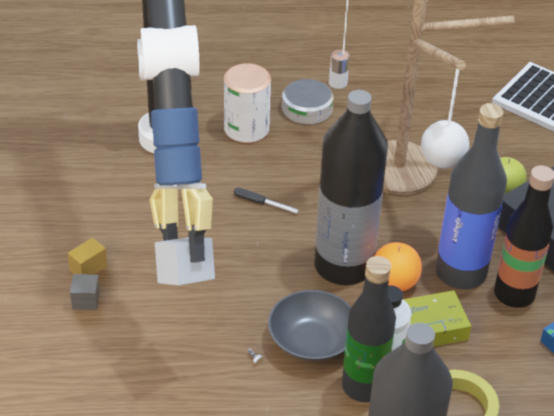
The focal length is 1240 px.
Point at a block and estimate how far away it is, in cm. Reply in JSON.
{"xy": [87, 258], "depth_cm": 175.9}
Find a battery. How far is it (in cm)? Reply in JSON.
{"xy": [338, 68], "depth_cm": 172.8}
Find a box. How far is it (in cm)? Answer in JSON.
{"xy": [441, 316], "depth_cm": 170.9}
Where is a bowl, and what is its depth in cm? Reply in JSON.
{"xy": [310, 325], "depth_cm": 172.6}
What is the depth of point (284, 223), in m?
1.877
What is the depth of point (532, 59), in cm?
219.5
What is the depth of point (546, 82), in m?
2.119
